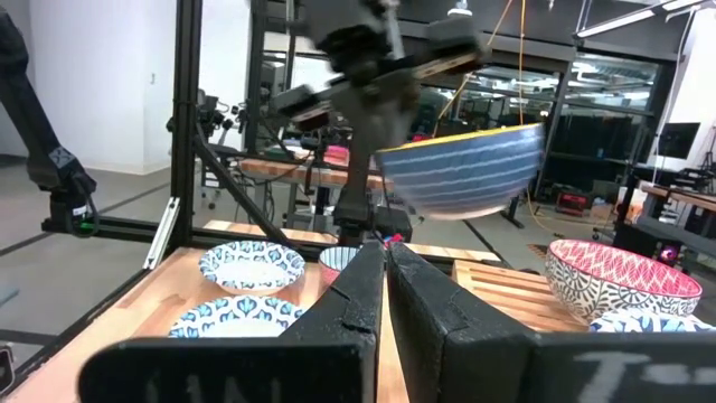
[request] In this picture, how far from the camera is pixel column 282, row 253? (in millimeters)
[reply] 759 mm.
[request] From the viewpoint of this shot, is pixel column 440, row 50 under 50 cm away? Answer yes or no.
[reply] Yes
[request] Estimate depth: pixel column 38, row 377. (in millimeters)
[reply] It's about 404 mm away.
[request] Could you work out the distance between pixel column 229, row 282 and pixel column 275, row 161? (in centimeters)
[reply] They're about 153.6 cm apart.
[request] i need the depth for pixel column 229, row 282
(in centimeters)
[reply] Approximately 59.1 cm.
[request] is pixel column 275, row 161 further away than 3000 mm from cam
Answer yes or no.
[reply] No
